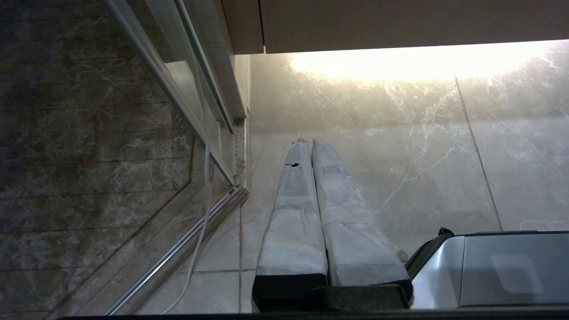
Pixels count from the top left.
Prompt: Length of the straight line joining the surface at (x=146, y=129) and the surface at (x=154, y=215) in mm? Tell me briefly.
Response: Just about 232 mm.

Prompt: Distance of the surface at (x=352, y=71) relative to the surface at (x=460, y=110) in mm? Tell me briefly.
Response: I get 305 mm.

Prompt: I want to know how far the surface at (x=352, y=71) is from the camera. I need it in mm. Tell me briefly.
Response: About 809 mm from the camera.

Prompt: How far away from the viewer does the surface at (x=61, y=210) sit in mm? Tell me briefly.
Response: Estimated at 649 mm.

Prompt: The surface at (x=298, y=123) — depth in mm? Tell me briefly.
Response: Depth: 756 mm.

